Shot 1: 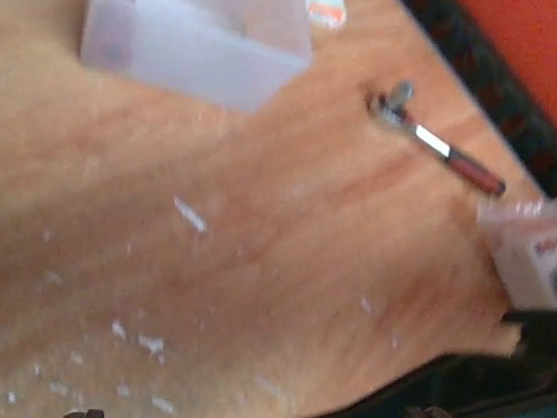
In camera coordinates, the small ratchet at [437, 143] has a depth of 526 mm.
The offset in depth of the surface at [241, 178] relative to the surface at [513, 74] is -260 mm.
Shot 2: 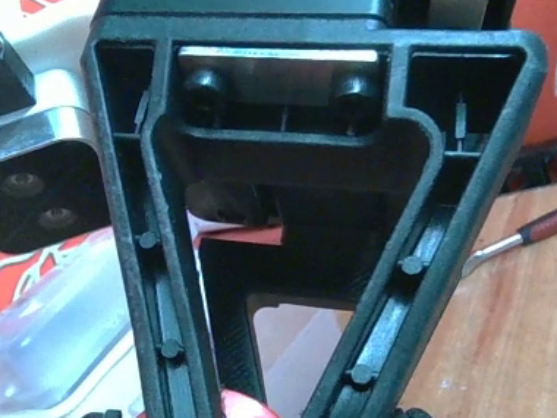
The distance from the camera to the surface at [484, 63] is 77 mm.
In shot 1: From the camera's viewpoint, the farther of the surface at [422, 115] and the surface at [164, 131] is the surface at [422, 115].
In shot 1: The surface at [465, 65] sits 665 mm from the camera.
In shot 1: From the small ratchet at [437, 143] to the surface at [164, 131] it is 261 mm.
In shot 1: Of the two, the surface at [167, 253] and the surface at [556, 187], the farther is the surface at [556, 187].
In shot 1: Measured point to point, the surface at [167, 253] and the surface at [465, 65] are 465 mm apart.
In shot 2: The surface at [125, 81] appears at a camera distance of 88 mm.
